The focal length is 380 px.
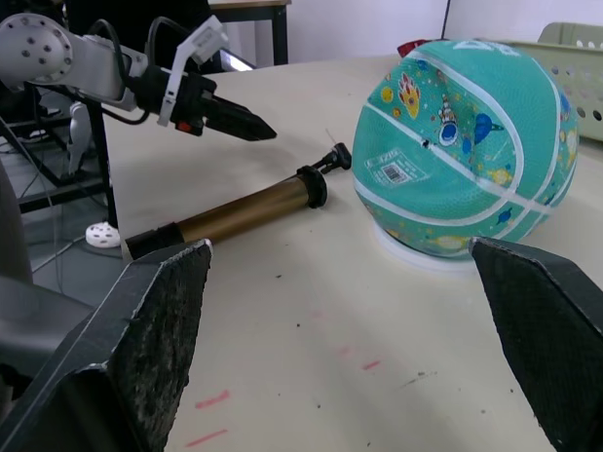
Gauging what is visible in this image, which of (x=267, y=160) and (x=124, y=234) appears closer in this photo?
(x=124, y=234)

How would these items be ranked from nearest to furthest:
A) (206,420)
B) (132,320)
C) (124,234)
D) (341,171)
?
(132,320), (206,420), (124,234), (341,171)

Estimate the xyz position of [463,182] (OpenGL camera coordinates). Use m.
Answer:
(0.104, 0.028, -0.244)

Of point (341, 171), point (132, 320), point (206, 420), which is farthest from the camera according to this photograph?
point (341, 171)

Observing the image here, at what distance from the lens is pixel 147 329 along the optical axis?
2.56 inches

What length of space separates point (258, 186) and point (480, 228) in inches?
9.79

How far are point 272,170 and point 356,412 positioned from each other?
301 millimetres

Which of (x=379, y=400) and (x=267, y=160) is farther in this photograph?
(x=267, y=160)

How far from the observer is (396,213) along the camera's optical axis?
0.911 feet

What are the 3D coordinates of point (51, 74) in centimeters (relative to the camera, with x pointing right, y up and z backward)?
(-22.9, 13.9, -34.7)

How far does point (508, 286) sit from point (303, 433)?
0.552 ft

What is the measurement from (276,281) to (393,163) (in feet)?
0.431

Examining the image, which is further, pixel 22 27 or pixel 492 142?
pixel 22 27

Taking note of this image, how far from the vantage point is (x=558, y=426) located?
0.068 meters

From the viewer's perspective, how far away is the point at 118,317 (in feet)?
0.202

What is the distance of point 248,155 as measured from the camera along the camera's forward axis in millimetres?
491

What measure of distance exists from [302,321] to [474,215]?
13.8cm

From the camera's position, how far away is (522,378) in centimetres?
7.9

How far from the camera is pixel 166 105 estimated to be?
0.386 m

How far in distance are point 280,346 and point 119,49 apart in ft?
1.052

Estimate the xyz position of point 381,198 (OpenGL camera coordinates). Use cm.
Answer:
(6.1, 2.1, -28.9)

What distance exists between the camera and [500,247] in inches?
3.42

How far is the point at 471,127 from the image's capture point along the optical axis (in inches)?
9.70
